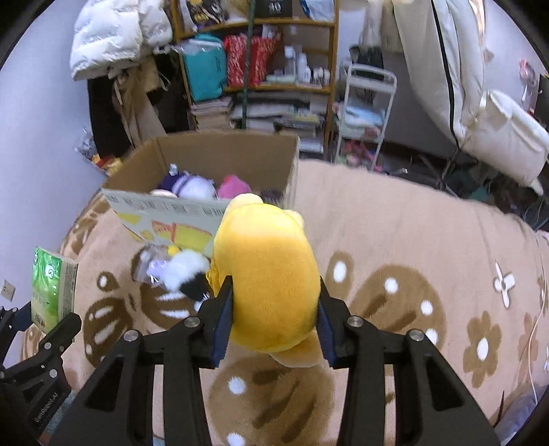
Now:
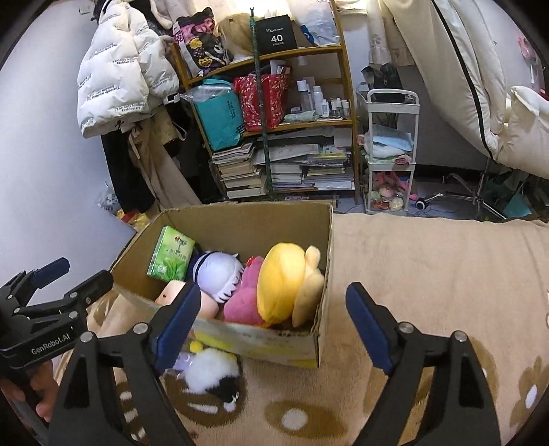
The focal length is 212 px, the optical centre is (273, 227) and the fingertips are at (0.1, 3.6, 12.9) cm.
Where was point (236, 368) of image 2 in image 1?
[208, 265]
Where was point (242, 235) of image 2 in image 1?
[220, 161]
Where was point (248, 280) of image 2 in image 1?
[224, 192]
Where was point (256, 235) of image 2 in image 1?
[232, 160]
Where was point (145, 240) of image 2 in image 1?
[137, 160]
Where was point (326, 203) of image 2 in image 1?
[294, 137]
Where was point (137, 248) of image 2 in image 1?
[130, 165]
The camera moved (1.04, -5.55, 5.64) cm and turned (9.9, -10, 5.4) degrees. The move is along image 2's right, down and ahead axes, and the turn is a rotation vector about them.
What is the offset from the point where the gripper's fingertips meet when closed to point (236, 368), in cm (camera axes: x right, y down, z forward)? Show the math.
In image 1: (208, 265)
Lens distortion: too large to triangulate
Estimated depth ≈ 18.8 cm
Right of the camera ≈ -3.9 cm
Down from the camera ≈ 15.0 cm
From the fingertips = (right, down, depth) - fingertips = (-3.9, 15.0, 18.8) - (0.1, 3.6, 12.9) = (-4.0, 11.4, 5.9) cm
If I closed now, would that point be between the fingertips? no
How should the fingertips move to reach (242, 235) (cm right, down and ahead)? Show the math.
In image 1: (220, 161)
Lens distortion: too large to triangulate
Estimated depth ≈ 27.6 cm
Right of the camera = (x - centre x) * depth / focal length = (242 - 273) * 27.6 / 212 = -4.0 cm
Down from the camera = (y - centre y) * depth / focal length = (235 - 227) * 27.6 / 212 = 1.0 cm
From the fingertips = (right, down, depth) - fingertips = (-4.0, 1.0, 27.6) - (0.1, 3.6, 12.9) = (-4.1, -2.6, 14.7) cm
If I closed now, would that point be between the fingertips? no
